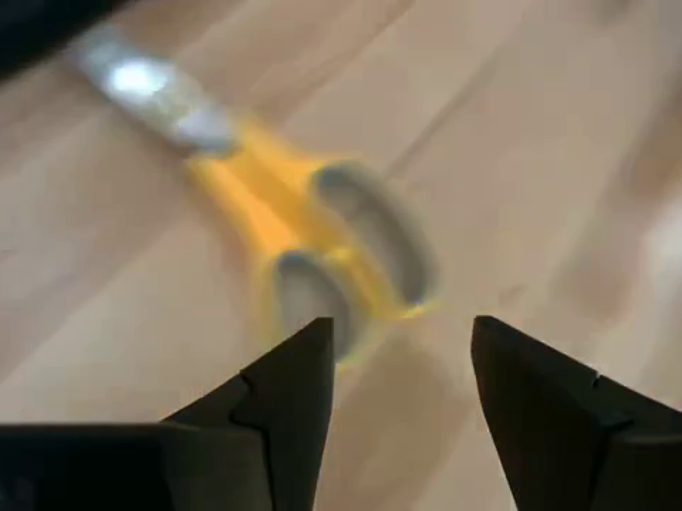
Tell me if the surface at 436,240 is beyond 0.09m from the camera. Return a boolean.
true

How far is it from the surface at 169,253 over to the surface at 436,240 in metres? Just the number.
0.108

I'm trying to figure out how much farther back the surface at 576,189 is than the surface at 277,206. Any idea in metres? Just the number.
0.062

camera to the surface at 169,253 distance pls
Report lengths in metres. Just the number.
0.160

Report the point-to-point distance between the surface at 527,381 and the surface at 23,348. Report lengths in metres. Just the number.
0.142

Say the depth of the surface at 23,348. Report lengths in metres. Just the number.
0.140

